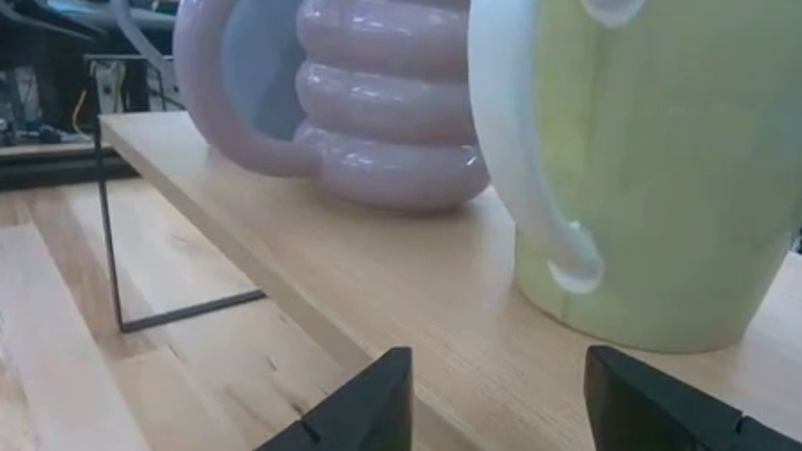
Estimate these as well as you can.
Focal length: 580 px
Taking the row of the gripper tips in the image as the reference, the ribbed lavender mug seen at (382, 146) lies above it.
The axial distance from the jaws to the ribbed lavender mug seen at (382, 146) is 12.9 centimeters.
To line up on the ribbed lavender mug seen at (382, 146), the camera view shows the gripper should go up.
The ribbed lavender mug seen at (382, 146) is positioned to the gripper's left.
